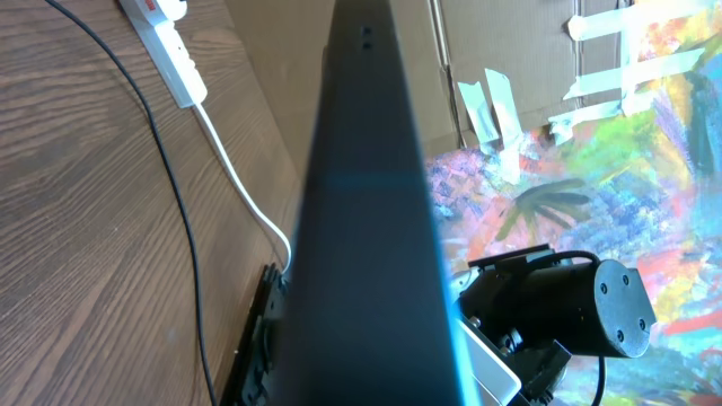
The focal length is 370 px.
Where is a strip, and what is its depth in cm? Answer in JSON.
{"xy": [670, 65], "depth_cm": 90.6}
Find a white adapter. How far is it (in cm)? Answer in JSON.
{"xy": [174, 63], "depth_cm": 47.0}
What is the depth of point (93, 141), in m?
0.338
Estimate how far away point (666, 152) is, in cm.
102.6
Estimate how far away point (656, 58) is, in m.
0.894
